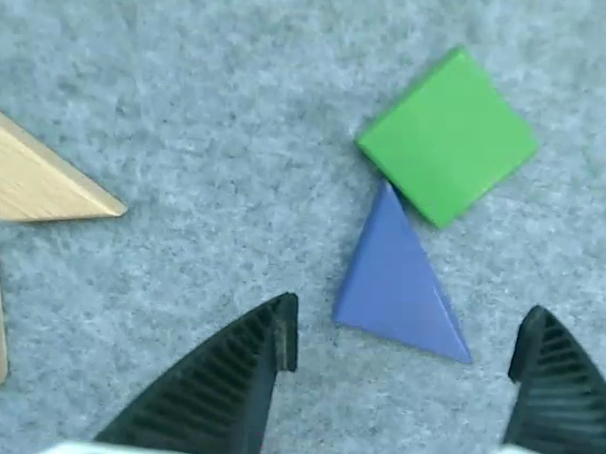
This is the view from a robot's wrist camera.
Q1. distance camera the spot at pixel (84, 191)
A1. 13.8 cm

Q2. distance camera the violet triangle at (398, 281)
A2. 14.3 cm

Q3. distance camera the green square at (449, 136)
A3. 12.5 cm

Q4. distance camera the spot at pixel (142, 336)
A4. 16.4 cm

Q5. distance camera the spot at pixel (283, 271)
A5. 15.3 cm

